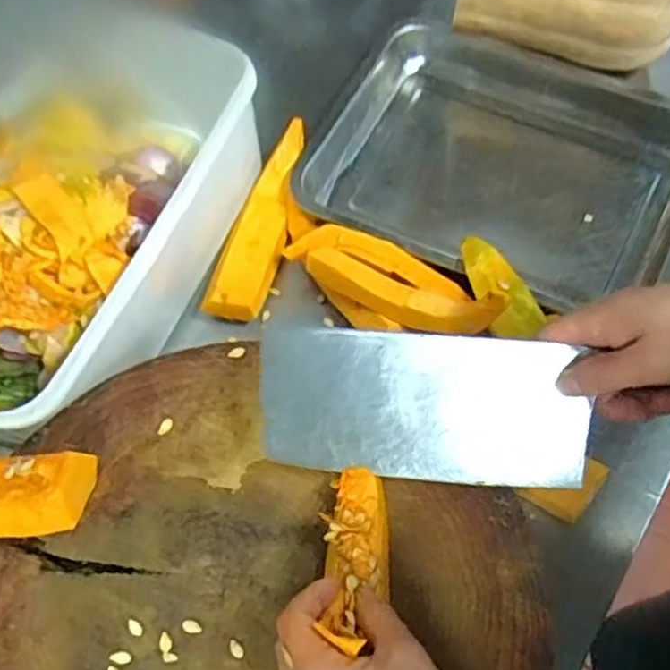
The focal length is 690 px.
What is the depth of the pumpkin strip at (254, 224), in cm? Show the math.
Edges: (302, 119), (222, 319)
Physical span ≈ 19.7 cm
Apparent span = √((302 - 222)² + (319 - 119)²) = 215 px
Depth = focal length · physical span / apparent span = 690 · 19.7 / 215 = 63.2 cm
